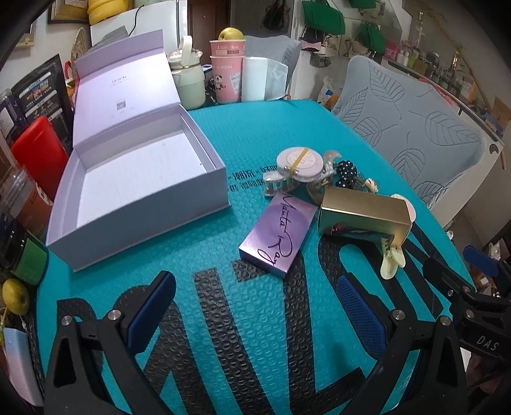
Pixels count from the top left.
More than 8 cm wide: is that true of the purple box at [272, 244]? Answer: no
